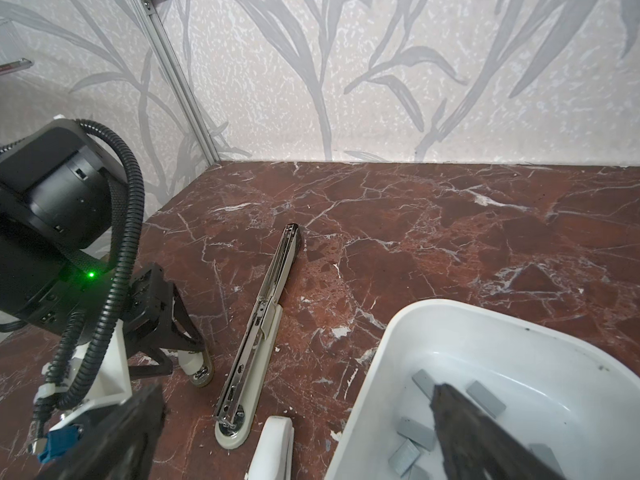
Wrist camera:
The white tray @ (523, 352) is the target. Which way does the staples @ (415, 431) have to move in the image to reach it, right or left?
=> right
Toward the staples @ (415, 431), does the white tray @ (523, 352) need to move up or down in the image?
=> down
